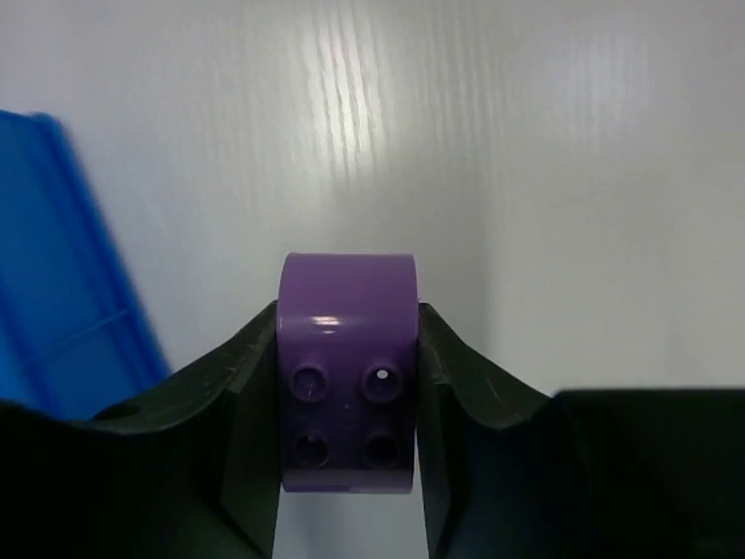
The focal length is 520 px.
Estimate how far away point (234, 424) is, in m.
0.082
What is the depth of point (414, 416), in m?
0.119
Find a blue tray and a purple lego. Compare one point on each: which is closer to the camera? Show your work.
Blue tray: pixel (47, 329), depth ≈ 16.7 cm
Purple lego: pixel (348, 306), depth ≈ 12.0 cm
Comparison: 12.0 < 16.7
Closer: purple lego
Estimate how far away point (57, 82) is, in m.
0.215
